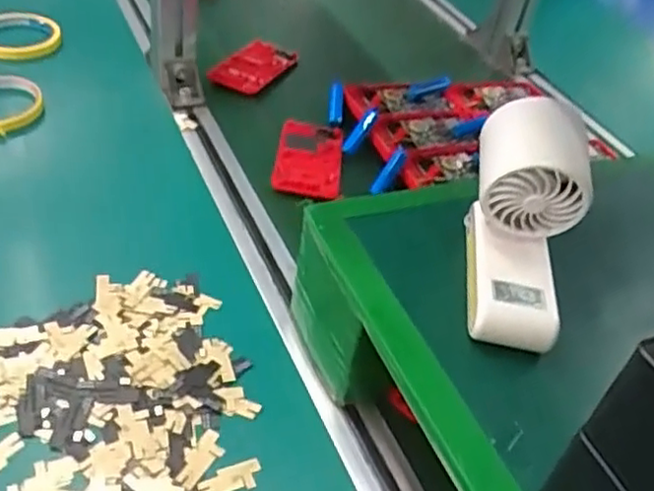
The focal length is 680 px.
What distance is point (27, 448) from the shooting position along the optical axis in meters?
0.41

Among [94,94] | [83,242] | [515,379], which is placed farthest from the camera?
[83,242]

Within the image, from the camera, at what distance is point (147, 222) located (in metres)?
1.09

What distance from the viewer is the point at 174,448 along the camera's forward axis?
16.49 inches

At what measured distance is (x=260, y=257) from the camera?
561 mm

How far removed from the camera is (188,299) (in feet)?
1.65

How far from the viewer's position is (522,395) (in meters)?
0.35

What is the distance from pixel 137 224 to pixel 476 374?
82.8cm

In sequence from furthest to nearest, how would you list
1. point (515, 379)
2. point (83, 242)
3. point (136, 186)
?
point (83, 242)
point (136, 186)
point (515, 379)

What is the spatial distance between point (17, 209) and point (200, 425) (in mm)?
877

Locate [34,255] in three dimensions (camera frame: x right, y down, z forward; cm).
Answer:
(-53.4, 1.9, 123.8)

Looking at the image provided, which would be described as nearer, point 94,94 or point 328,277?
point 328,277

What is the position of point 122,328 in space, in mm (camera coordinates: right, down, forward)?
(-144, 59, 477)

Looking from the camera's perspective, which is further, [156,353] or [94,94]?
[94,94]

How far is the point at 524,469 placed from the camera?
1.053ft

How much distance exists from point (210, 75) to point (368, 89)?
0.17m

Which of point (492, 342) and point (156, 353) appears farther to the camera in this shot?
point (156, 353)

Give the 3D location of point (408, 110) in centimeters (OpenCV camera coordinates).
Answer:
(8.6, -14.2, 71.6)

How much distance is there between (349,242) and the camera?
1.397 feet

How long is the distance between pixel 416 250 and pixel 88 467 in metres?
0.23

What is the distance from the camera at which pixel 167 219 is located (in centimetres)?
107.4

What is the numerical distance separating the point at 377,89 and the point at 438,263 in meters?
0.36

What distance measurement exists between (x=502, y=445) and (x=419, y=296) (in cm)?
10.0
